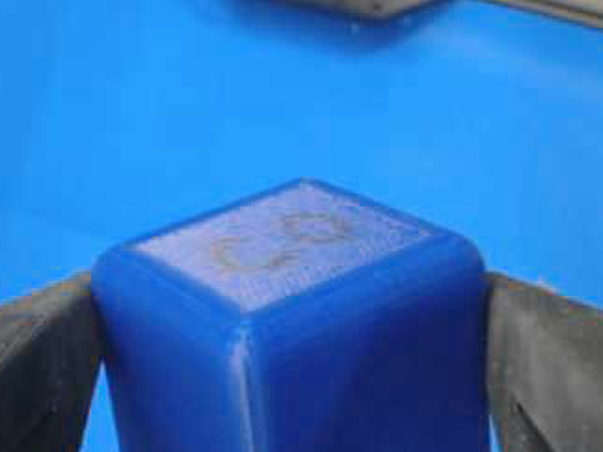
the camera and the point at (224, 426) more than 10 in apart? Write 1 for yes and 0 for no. 0
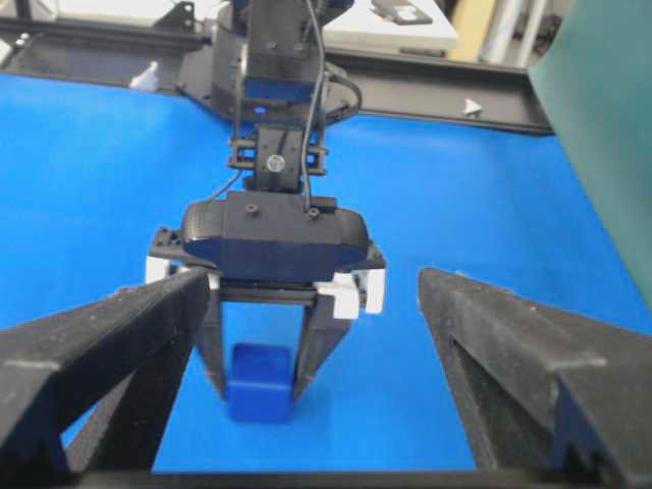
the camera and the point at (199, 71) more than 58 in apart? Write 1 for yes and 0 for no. 0
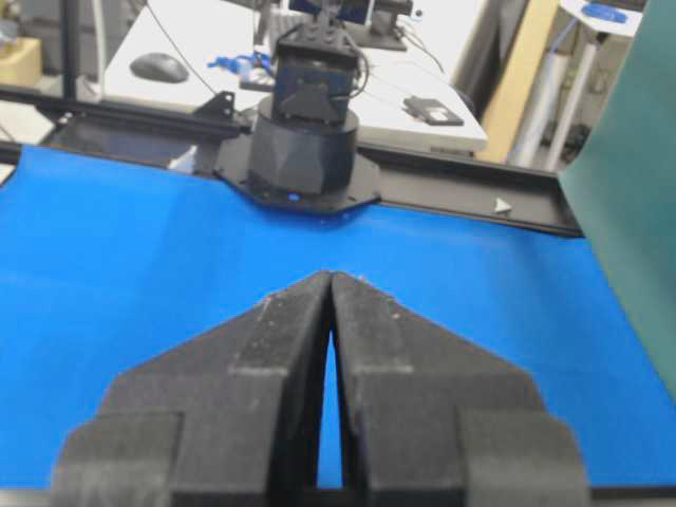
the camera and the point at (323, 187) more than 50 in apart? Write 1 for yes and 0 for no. 0
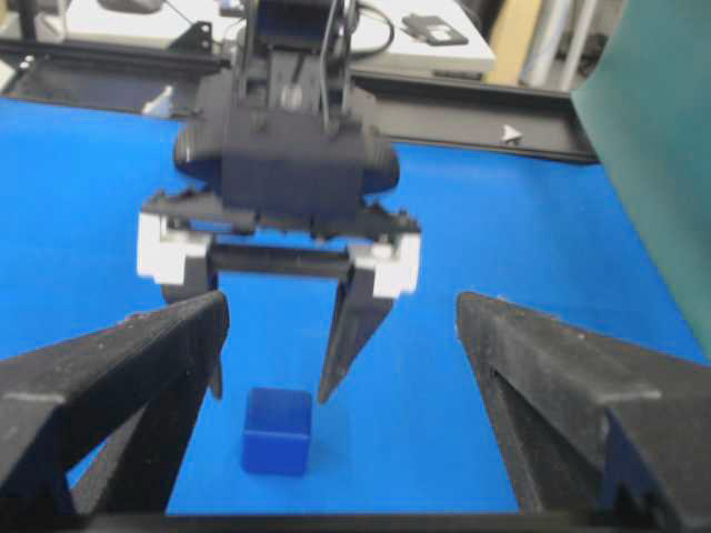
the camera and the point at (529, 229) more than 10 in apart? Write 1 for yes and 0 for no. 1
